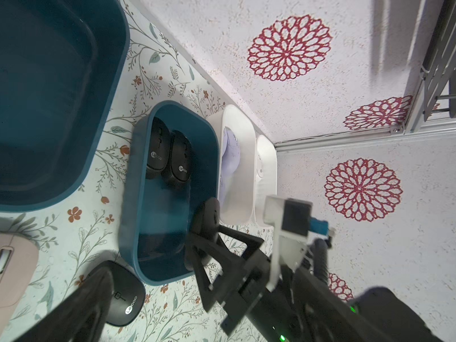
Which way should the camera turn, left or right, for the small teal bin located at <158, 210> to still be visible after whatever is at the centre of the current view has left the frame? -> Left
Right or left: which direction should I push the small teal bin located at <158, 210> to widen its gap from the photo's centre line? -> Left
Should the gripper head left in the camera's view if it wants to get sideways closer to the black mouse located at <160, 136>? -> Yes
